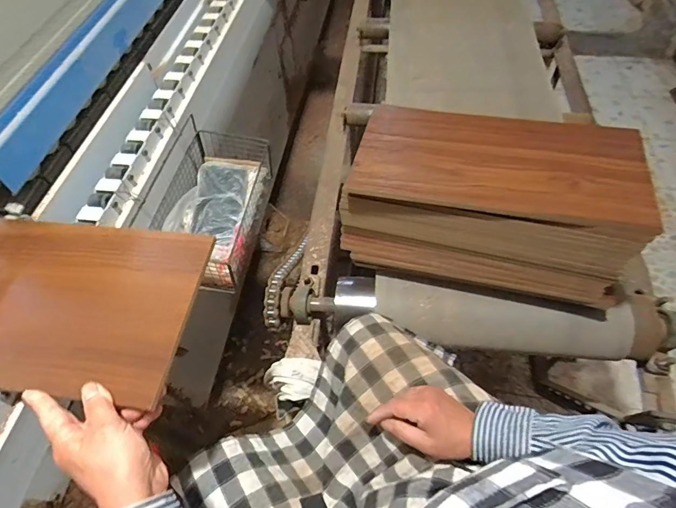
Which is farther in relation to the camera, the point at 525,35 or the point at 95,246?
the point at 525,35

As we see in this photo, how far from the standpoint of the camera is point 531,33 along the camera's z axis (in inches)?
44.45

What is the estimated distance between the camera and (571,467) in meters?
0.291

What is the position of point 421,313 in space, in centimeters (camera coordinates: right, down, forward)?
(13.7, 9.9, 67.2)

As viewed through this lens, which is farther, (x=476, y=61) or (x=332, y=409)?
(x=476, y=61)

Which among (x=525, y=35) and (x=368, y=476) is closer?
(x=368, y=476)

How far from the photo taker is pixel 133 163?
0.574 m

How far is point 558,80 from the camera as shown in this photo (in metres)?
1.214

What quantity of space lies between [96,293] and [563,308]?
26.12 inches

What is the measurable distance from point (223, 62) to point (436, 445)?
821 millimetres

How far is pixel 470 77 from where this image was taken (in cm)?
112.1

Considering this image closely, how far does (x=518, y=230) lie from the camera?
54.5 cm

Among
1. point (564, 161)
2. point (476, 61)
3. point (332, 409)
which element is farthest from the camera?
point (476, 61)

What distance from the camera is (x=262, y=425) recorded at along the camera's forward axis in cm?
95.2

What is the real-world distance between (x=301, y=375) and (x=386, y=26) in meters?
1.057

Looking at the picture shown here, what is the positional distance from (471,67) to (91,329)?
3.578ft

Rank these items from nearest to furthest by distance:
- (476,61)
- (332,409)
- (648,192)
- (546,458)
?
(546,458)
(648,192)
(332,409)
(476,61)

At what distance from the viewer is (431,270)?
2.144 feet

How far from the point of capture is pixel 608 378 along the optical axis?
4.231 ft

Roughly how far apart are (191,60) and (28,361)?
554 mm

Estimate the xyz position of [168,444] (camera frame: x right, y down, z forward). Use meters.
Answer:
(-0.361, 0.406, 0.859)

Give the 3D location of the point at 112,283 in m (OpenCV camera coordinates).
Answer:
(-0.247, 0.032, 0.440)

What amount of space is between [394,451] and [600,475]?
0.304m
